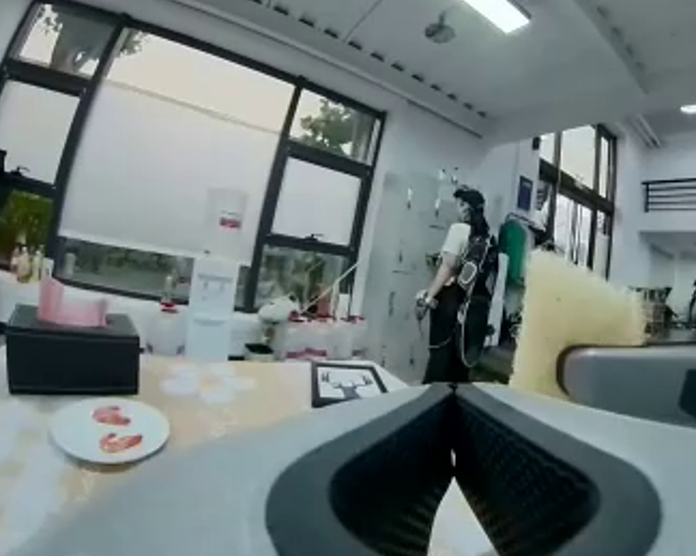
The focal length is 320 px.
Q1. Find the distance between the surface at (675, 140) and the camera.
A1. 3359 millimeters.

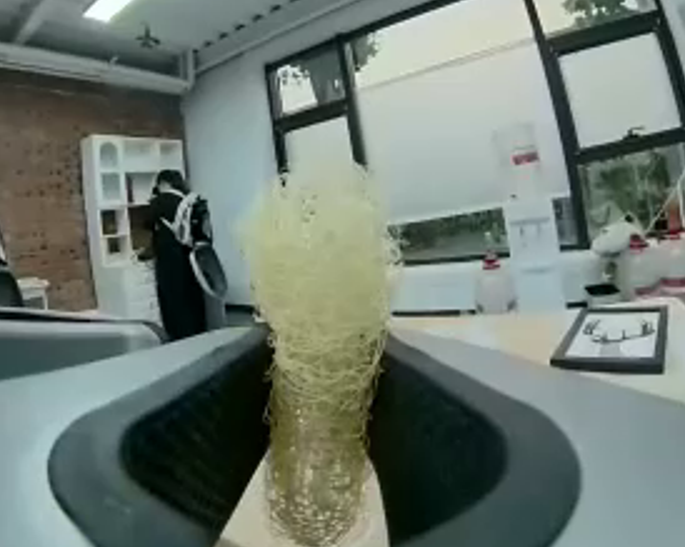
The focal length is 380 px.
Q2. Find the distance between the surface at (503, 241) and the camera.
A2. 2933 millimeters.

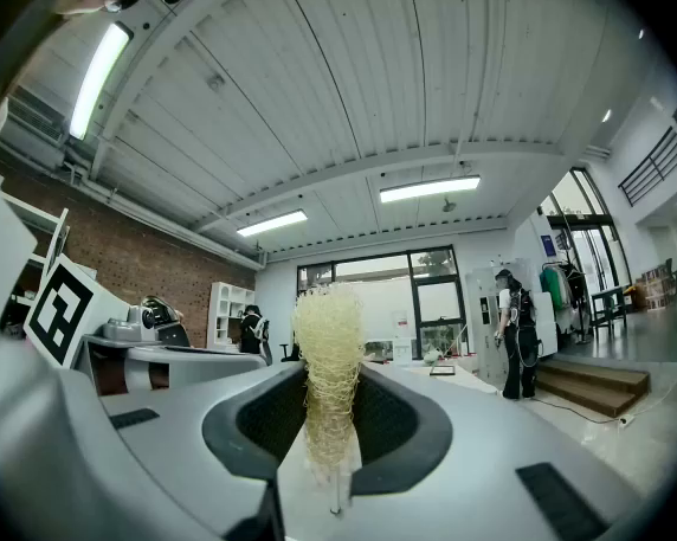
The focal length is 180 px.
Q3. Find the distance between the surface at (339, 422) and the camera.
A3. 80 millimeters.

